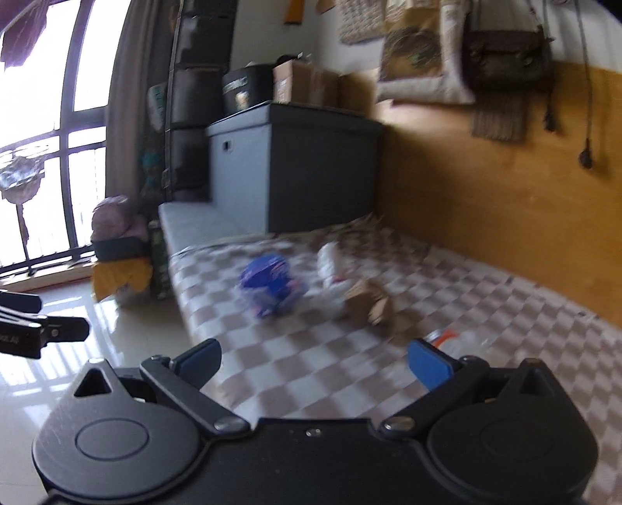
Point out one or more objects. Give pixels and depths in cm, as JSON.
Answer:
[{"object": "blue wrapper", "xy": [270, 286], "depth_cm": 45.4}]

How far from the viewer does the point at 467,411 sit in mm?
55

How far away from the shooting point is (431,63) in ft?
1.545

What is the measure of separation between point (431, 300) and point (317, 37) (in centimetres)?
119.1

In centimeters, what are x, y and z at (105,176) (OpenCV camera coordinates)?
(-134.0, -59.3, 140.1)

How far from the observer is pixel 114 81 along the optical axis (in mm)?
1177

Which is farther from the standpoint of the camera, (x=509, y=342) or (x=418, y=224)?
(x=418, y=224)

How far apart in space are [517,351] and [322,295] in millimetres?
345

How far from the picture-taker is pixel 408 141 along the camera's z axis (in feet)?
2.385

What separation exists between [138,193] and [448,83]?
67.76 inches

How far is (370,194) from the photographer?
852 mm

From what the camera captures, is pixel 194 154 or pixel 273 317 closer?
pixel 273 317

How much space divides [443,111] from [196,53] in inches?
44.68

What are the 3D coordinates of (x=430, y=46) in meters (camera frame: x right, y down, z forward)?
(0.245, -0.485, 0.453)

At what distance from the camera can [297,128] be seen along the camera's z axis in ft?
2.114

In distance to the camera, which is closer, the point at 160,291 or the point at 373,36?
the point at 373,36

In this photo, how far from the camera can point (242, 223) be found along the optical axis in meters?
0.860

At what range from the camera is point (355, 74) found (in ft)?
2.704
